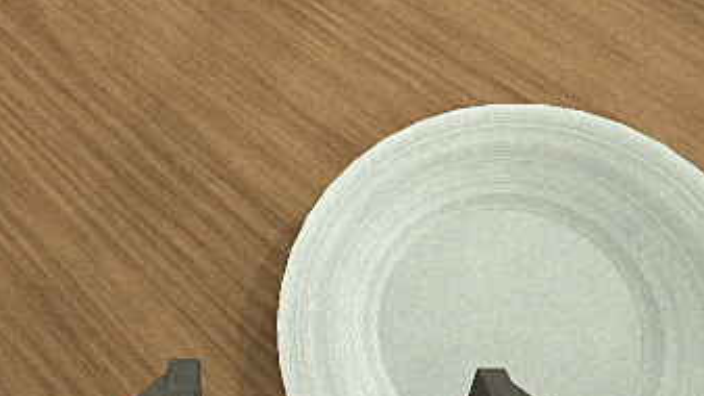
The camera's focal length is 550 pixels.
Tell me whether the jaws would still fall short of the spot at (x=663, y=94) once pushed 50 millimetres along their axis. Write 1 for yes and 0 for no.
1
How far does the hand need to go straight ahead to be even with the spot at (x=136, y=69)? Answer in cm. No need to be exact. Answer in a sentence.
The axial distance from the jaws to the spot at (x=136, y=69) is 14 centimetres.
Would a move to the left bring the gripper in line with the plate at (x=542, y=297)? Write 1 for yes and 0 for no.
0
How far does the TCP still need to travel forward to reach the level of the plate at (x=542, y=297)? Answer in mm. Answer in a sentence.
The forward distance from the fingertips along the gripper's pointing direction to the plate at (x=542, y=297) is 44 millimetres.
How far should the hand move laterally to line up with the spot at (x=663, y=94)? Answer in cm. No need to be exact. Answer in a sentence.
Relative to the jaws, the side-to-side position of the spot at (x=663, y=94) is 12 centimetres right.
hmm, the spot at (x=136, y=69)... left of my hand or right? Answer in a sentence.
For alignment with the spot at (x=136, y=69), the direction of travel is left.
